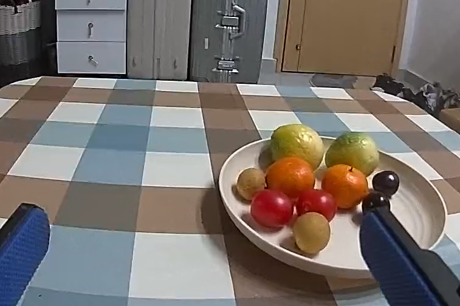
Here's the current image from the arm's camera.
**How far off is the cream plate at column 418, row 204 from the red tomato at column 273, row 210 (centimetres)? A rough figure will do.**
15 cm.

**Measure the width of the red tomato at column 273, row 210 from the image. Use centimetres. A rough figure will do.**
3 cm.

